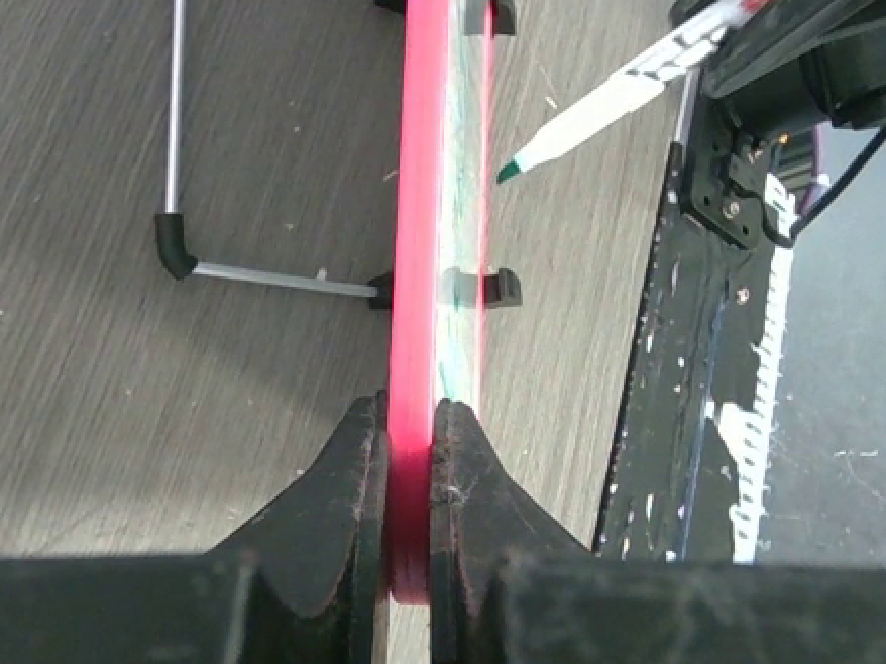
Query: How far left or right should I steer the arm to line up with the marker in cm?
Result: 6.6 centimeters to the right to line up with the marker.
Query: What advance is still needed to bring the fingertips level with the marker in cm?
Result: 9.6 centimeters along the approach axis.
